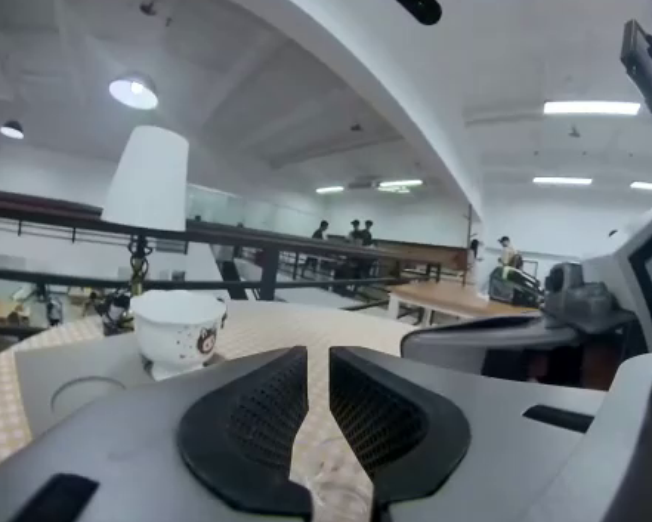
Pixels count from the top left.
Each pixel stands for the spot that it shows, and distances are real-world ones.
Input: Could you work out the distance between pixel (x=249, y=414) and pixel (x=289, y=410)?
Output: It's about 0.027 m.
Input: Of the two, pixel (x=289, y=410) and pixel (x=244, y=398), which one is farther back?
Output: Farther: pixel (x=289, y=410)
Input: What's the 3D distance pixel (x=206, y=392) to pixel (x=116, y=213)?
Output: That's roughly 0.370 m.
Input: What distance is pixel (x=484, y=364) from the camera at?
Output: Somewhere near 0.095 m.
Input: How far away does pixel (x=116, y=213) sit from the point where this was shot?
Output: Around 0.264 m.
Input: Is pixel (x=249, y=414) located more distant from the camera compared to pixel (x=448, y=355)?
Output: No
